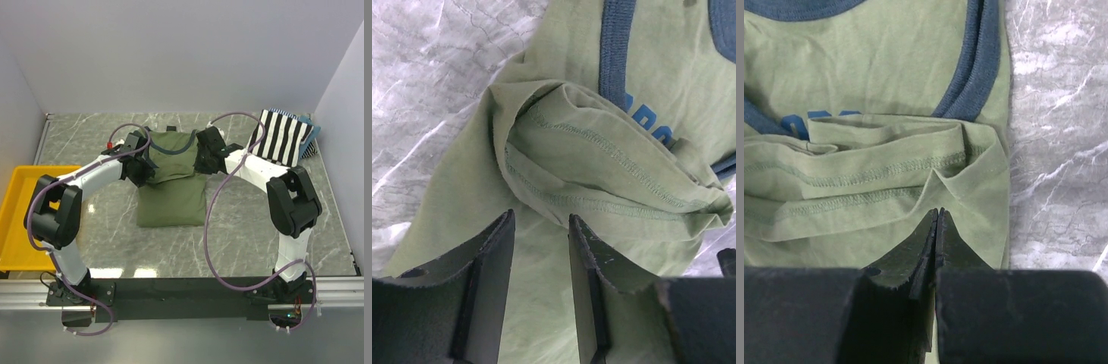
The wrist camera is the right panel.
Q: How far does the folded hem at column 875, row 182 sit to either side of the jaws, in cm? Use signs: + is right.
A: -4
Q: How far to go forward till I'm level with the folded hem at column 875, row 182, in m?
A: 0.03
